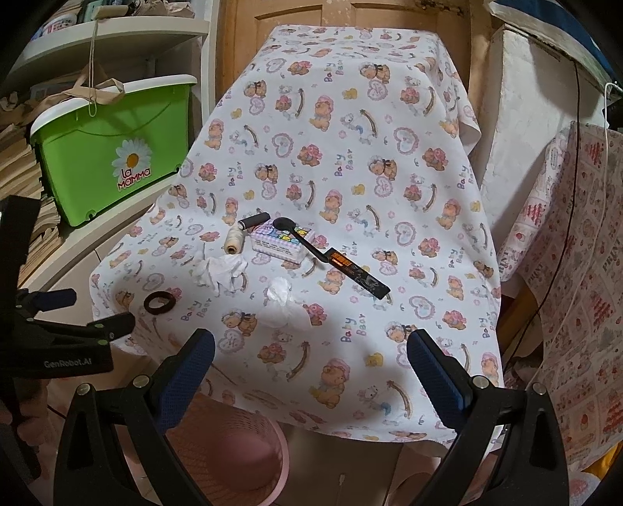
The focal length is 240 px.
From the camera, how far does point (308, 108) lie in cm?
26.6

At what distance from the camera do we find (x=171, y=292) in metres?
0.25

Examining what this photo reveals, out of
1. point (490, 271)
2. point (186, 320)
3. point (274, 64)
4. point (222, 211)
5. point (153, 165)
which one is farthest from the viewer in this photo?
point (153, 165)

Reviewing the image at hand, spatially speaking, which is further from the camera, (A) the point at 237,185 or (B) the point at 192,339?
(A) the point at 237,185

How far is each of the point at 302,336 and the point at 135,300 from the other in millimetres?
210

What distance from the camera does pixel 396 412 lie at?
15.9 cm

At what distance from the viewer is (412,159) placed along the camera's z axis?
0.875ft

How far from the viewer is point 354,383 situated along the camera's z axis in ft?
0.59

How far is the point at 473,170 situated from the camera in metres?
0.40

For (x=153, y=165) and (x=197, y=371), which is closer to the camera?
(x=197, y=371)

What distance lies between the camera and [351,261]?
0.32 metres

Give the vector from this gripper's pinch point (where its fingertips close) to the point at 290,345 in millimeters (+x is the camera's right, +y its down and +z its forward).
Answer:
(-21, 40, 81)

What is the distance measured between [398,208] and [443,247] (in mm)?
91

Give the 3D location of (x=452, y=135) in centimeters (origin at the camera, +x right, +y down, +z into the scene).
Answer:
(17.0, -15.3, 22.2)

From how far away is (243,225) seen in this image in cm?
32.1

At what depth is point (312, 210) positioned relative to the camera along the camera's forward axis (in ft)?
1.10

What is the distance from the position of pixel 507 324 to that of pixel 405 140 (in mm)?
495

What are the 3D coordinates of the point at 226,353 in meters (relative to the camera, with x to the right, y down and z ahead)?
(-0.078, 0.083, 0.197)

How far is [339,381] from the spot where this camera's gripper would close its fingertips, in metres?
0.09

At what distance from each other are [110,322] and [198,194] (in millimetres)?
285

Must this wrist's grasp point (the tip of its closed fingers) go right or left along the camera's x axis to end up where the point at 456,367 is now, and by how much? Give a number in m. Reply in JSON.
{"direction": "right", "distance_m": 0.054}

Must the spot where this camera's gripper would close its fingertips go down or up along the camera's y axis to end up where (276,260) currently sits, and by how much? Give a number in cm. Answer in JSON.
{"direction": "up", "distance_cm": 3.9}

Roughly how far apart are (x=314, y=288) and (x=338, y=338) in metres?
0.07

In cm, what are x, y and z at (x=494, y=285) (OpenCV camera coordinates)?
(28.3, 3.5, 29.1)

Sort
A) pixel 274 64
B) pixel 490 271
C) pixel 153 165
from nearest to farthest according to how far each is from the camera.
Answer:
pixel 274 64 → pixel 490 271 → pixel 153 165

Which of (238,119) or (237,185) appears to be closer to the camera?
(238,119)

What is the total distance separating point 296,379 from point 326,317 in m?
0.08
